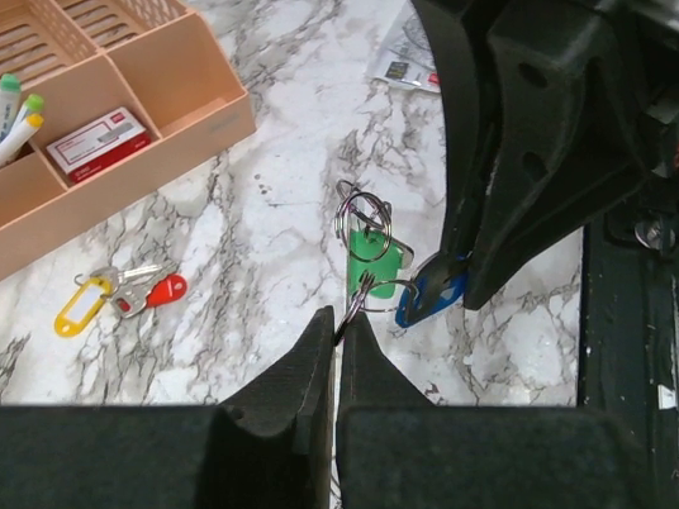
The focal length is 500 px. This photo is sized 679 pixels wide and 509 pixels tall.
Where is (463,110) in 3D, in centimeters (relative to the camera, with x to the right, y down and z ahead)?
(3.6, -4.2, 14.2)

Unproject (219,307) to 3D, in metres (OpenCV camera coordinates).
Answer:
(-0.086, 0.038, 0.364)

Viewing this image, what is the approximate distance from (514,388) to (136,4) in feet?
1.68

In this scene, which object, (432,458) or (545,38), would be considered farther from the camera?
(545,38)

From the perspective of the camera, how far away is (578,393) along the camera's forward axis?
0.32 meters

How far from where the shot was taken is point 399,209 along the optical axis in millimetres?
406

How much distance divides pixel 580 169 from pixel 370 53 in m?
0.41

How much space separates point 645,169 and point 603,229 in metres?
0.26

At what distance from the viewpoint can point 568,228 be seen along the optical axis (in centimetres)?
17.7

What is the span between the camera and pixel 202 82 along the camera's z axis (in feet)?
1.51

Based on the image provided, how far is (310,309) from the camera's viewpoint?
14.18 inches

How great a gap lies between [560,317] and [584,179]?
21.6 cm

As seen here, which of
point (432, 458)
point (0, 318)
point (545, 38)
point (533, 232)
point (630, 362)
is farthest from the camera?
point (0, 318)

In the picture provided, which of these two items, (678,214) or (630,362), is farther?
(678,214)

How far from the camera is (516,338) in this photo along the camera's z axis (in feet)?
1.12

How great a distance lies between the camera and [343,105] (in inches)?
18.76

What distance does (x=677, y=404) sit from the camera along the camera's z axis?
1.016 feet
